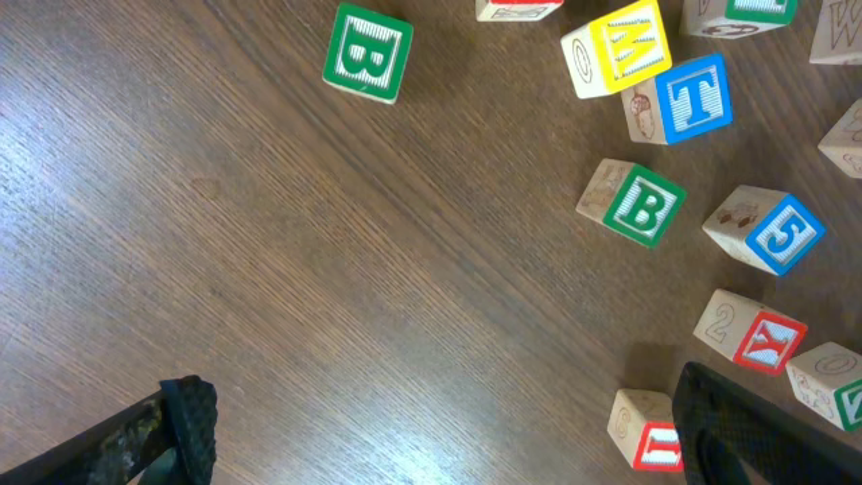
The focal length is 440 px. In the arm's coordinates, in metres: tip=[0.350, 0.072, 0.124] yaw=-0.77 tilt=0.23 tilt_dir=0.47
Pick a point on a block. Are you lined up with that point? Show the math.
Block: pixel (372, 38)
Where the gripper would land: (409, 248)
Gap right in the picture ≈ -0.016 m
Gap up in the picture ≈ 0.094 m
Picture right, in the arm's axes = (cos(yaw), sin(yaw)) = (cos(-0.77), sin(-0.77)) = (0.718, -0.696)
Picture up, in the arm's axes = (-sin(yaw), cos(yaw)) = (0.696, 0.718)
Move = gap right · picture right + gap up · picture up = -0.016 · (0.718, -0.696) + 0.094 · (0.696, 0.718) = (0.054, 0.079) m
Goal = tip + move = (0.350, 0.072) + (0.054, 0.079) = (0.404, 0.151) m
Length of the move = √(0.054² + 0.079²) = 0.096 m
Lined up (within 0.02 m)? 0.096 ≥ 0.02, so no
